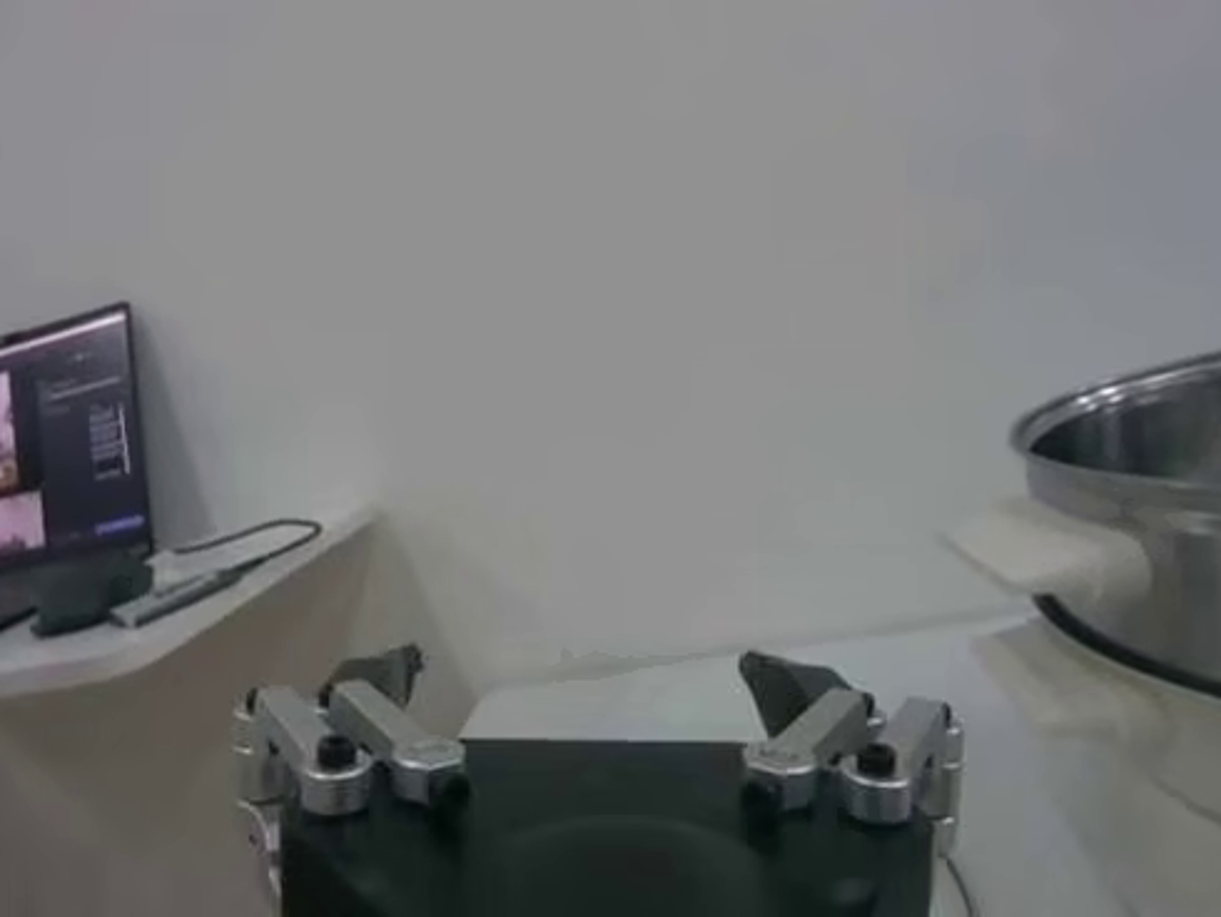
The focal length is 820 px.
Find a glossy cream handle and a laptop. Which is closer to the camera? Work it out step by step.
Glossy cream handle: pixel (1042, 551), depth ~ 30.5 cm
Laptop: pixel (3, 489), depth ~ 82.3 cm
Compare the depths: 30.5 < 82.3
Closer to the camera: glossy cream handle
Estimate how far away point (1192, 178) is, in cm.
61.7
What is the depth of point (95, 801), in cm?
92.1
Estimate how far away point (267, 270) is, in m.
0.787
